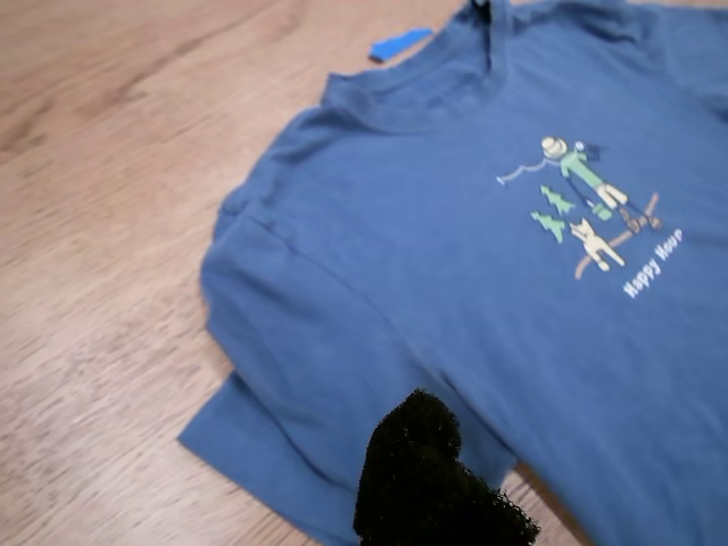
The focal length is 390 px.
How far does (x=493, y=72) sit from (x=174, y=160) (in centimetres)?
27.1

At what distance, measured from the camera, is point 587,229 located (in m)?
0.301

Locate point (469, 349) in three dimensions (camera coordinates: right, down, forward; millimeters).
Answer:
(65, 52, 255)

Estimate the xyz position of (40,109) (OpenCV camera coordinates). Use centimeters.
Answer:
(-24.7, -12.0, 29.7)

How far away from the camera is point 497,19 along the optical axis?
35.2cm

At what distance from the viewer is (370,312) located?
0.840ft

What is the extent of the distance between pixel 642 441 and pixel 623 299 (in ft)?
0.306

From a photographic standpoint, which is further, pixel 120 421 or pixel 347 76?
pixel 347 76

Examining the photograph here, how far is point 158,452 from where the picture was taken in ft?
0.736

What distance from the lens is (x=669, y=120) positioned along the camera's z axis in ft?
1.149

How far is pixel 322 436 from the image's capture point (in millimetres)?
227

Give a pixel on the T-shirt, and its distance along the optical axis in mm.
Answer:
(512, 342), 261 mm

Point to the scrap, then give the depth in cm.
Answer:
(398,43), 35.2 cm

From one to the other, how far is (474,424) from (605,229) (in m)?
0.182

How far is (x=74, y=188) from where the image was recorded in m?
0.277

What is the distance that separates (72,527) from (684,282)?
41.8 centimetres

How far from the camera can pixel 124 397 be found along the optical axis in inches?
9.16

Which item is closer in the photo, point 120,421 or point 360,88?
point 120,421

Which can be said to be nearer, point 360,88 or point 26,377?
point 26,377
